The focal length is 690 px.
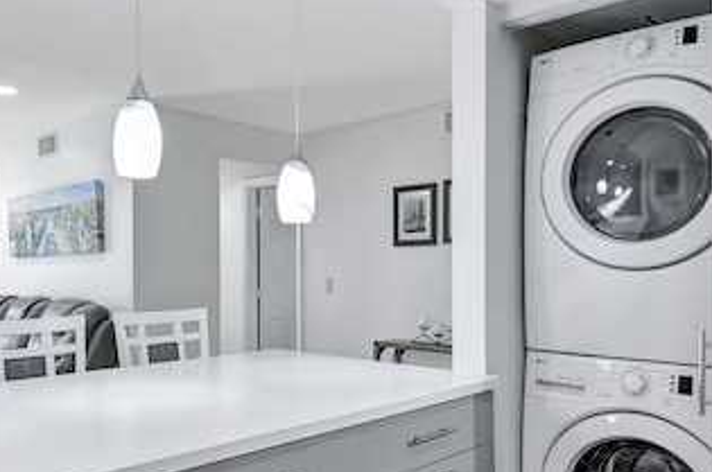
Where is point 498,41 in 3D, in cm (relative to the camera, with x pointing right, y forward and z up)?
(45, 245, 63)

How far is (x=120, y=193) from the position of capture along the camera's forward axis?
15.7 ft

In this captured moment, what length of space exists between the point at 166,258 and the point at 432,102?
2166 millimetres

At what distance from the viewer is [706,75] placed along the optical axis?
204 cm

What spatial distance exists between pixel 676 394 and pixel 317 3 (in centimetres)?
209

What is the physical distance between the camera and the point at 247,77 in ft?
13.9

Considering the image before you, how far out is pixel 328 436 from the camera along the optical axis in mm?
1575

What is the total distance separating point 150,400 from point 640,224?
150cm

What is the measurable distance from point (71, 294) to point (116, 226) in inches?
35.2

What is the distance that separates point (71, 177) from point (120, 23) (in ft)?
7.89

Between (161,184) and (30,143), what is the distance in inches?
68.2

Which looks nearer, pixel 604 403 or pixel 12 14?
pixel 604 403

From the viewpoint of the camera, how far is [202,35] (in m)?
3.46

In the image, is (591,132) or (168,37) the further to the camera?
(168,37)

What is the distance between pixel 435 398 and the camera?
1.93 m

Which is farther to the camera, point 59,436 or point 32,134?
point 32,134

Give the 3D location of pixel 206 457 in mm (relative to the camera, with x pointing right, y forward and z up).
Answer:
(-286, 1267, -424)

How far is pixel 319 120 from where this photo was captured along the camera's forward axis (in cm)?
548

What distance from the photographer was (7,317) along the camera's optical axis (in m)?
5.12

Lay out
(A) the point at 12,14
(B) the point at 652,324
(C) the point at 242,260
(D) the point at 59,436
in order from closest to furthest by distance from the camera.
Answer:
(D) the point at 59,436, (B) the point at 652,324, (A) the point at 12,14, (C) the point at 242,260

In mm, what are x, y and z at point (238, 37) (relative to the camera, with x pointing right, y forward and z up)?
(-594, 3506, 968)

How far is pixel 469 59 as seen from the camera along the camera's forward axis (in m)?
2.44

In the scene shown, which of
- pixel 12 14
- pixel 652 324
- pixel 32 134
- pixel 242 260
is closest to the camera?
pixel 652 324
